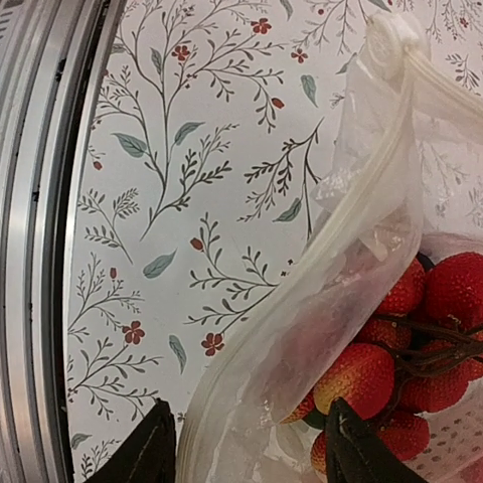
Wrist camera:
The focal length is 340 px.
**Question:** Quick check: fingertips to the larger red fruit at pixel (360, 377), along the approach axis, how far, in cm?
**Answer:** 2.8 cm

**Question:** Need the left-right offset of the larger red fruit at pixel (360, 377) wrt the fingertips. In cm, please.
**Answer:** right by 4.6 cm

